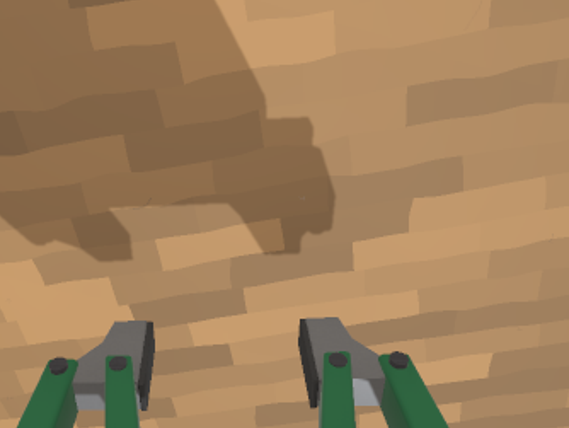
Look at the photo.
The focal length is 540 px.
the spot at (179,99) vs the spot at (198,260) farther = spot at (198,260)
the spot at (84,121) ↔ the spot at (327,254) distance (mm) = 85
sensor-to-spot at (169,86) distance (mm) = 138
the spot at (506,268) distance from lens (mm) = 187
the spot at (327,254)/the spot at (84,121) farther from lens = spot at (327,254)
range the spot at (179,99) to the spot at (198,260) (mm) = 53
